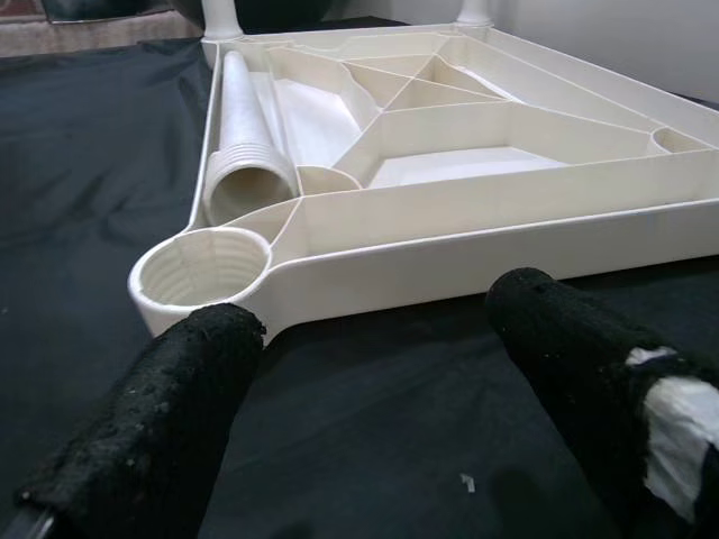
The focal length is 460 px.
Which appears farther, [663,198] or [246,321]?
[663,198]

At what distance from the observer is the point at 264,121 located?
305 mm

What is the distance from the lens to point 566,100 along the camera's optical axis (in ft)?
1.253

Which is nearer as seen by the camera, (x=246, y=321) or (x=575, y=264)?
(x=246, y=321)

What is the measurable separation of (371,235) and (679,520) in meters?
0.177

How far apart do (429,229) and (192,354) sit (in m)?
0.170

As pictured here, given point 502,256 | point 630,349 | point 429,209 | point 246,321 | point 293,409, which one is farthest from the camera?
point 429,209

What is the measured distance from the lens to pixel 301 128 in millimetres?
378

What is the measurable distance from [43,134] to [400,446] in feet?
1.396

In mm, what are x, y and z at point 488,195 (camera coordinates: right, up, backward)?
(61, 36, -230)

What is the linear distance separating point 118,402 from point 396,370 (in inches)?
4.95

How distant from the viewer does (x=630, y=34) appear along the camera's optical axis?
0.508 meters

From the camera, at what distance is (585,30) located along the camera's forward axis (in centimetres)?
54.5

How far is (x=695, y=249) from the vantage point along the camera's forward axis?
21.4 cm

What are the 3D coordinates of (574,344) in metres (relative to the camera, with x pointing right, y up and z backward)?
(0.034, -0.012, -0.074)

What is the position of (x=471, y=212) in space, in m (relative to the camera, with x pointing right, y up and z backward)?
(0.052, 0.028, -0.231)

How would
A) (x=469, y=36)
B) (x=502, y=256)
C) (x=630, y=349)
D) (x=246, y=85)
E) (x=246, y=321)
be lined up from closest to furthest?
(x=630, y=349) < (x=246, y=321) < (x=502, y=256) < (x=246, y=85) < (x=469, y=36)

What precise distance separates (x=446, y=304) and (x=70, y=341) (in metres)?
0.164

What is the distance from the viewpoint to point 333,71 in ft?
1.484

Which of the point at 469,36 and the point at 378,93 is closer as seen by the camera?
the point at 378,93

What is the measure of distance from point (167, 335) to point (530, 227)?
15.4 centimetres

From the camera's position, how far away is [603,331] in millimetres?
70

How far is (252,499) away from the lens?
0.457 feet
